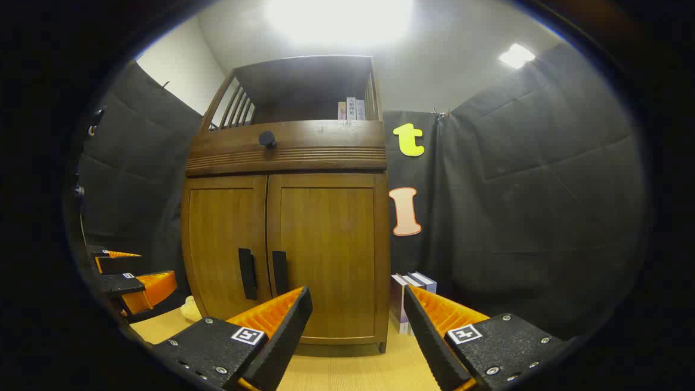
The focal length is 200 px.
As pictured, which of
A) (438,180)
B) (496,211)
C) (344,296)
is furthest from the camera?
(438,180)

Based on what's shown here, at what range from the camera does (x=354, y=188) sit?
423 mm

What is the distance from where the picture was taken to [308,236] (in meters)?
0.405

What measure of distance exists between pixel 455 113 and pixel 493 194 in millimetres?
609

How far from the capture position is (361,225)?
1.352ft

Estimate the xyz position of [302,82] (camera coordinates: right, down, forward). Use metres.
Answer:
(-0.205, -0.559, 0.687)

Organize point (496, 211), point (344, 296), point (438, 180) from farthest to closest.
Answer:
point (438, 180)
point (496, 211)
point (344, 296)

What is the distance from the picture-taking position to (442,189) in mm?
921

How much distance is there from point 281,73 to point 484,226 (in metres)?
1.106

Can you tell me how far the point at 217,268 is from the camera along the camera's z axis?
0.377m

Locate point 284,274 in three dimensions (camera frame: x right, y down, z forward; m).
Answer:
(-0.141, 0.196, 0.373)

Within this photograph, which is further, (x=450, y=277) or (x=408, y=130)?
(x=408, y=130)

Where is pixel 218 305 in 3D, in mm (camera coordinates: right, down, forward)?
(-367, 339, 355)

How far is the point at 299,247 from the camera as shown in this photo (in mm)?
400

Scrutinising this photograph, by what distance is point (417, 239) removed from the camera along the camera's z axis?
39.77 inches

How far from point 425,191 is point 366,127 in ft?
2.483

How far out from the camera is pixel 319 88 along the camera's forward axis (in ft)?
2.389

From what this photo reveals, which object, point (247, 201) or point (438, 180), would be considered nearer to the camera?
point (247, 201)

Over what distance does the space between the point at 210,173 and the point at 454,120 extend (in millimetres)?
1167

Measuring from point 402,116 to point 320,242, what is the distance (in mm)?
1192

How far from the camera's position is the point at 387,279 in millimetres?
393

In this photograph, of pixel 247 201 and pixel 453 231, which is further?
pixel 453 231

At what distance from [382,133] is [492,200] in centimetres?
56.0
